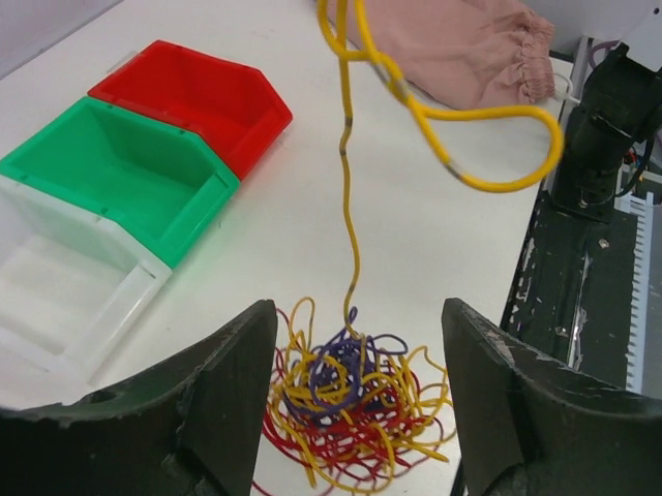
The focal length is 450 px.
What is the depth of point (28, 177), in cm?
39.7
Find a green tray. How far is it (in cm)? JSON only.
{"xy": [120, 164], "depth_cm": 51.3}
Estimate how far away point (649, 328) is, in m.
0.439
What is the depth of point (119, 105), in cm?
45.9
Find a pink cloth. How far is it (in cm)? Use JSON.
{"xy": [468, 45], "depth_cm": 62.8}
